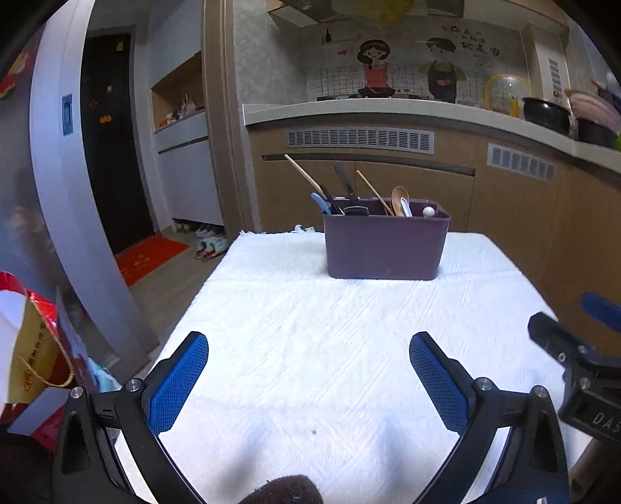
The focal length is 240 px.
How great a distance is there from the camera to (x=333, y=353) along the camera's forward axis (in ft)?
0.827

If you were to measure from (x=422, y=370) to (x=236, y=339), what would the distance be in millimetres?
238

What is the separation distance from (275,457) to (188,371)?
0.139 m

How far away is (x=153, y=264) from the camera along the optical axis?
1517 mm

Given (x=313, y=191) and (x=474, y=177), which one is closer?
(x=474, y=177)

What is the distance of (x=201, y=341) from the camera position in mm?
100

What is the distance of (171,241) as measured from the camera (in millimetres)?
1835

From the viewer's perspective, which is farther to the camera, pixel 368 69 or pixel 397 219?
pixel 368 69

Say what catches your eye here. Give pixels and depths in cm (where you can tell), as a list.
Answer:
- blue handle (320, 202): 31.2 cm
- white towel (349, 349): 25.6 cm
- red paper bag (35, 349)
- dark purple utensil holder (384, 248): 33.3 cm
- wooden spoon (399, 196): 35.8 cm

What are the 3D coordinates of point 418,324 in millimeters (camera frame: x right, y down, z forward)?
(139, 77, 275)

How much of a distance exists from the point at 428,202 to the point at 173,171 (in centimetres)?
199.3

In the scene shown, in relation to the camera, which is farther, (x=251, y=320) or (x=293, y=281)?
(x=293, y=281)

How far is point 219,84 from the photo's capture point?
76.6 centimetres

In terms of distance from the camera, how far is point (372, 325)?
284 millimetres

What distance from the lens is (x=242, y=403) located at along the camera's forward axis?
20.1cm

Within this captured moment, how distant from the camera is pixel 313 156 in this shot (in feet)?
2.950

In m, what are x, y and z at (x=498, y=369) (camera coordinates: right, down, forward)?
(0.219, 0.123, 0.192)

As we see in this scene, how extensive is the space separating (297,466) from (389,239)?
29.7 centimetres
